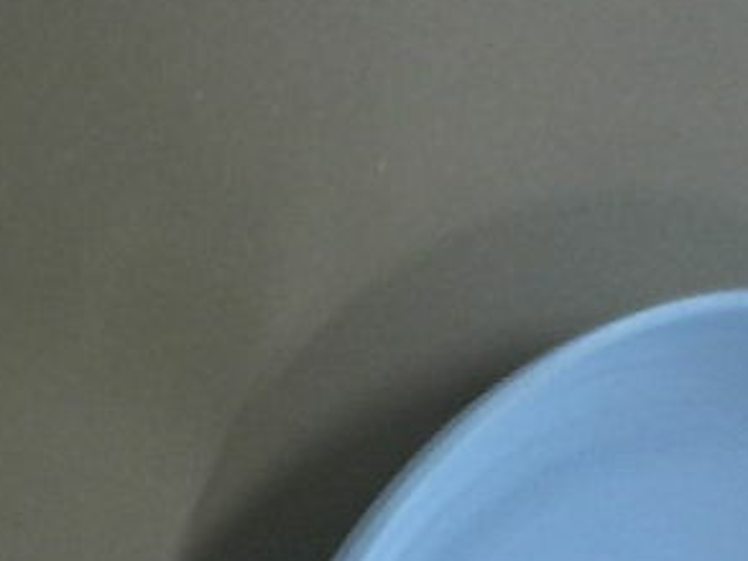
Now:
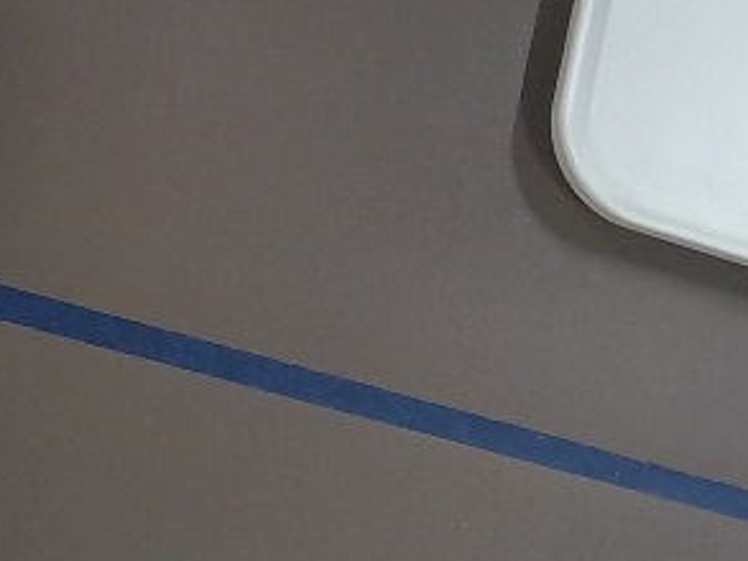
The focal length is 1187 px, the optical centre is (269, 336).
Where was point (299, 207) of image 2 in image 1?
out of view
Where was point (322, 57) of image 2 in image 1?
out of view
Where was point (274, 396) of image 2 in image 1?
out of view
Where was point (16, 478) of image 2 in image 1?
out of view
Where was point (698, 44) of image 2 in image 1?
out of view
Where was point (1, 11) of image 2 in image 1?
out of view
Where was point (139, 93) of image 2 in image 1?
out of view
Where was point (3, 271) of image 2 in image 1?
out of view
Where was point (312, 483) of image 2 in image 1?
out of view
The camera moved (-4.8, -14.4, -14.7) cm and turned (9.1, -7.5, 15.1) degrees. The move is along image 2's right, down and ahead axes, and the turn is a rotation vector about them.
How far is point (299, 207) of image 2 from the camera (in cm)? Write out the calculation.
Match in image 1: out of view, so can't triangulate
Estimated depth ≈ 35.8 cm
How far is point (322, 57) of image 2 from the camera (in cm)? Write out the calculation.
Match in image 1: out of view, so can't triangulate
Estimated depth ≈ 36.5 cm
